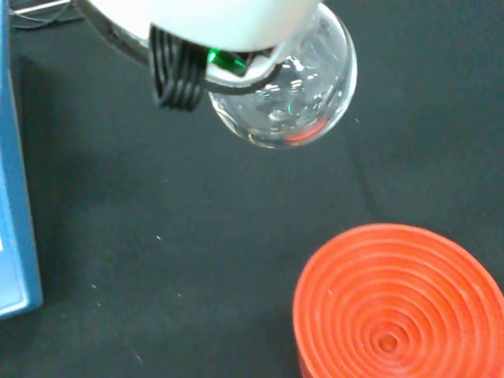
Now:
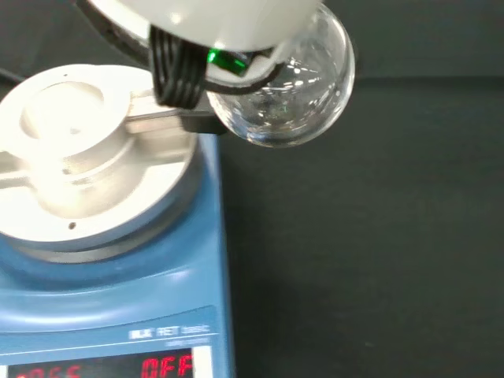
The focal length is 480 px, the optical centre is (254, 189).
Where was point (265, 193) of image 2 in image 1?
[69, 82]
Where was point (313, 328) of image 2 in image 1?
[112, 174]
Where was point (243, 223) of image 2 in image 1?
[48, 108]
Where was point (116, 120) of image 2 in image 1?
out of view
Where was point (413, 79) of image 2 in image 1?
out of view
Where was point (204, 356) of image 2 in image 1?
out of view
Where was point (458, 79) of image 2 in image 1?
out of view
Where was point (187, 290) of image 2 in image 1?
out of view
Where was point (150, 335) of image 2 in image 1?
out of view
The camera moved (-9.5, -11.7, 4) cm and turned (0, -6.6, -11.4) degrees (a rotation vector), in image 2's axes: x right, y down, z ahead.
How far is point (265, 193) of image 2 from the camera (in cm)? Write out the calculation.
Same point in image 1: (69, 82)
Lens distortion: small
Without the rotation = (69, 82) rotated by (0, 6.6, 11.4) degrees = (153, 58)
Parallax in y = 58 - 193 = -135 px
Pixels from centre = 58 - 189 = -131 px
Depth = (focal length × move down - pixels from centre × move ahead) / parallax = (480 × (-11.7) - (-131) × 4) / (-135) = (-5616 - (-524)) / (-135) = -5092 / (-135) = 37.7 cm
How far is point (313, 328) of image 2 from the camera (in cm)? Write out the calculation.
Same point in image 1: (112, 174)
Lens distortion: small
Without the rotation = (112, 174) rotated by (0, 6.6, 11.4) degrees = (176, 153)
Parallax in y = 153 - 328 = -175 px
Pixels from centre = 153 - 189 = -36 px
Depth = (focal length × move down - pixels from centre × move ahead) / parallax = (480 × (-11.7) - (-36) × 4) / (-175) = (-5616 - (-144)) / (-175) = -5472 / (-175) = 31.3 cm
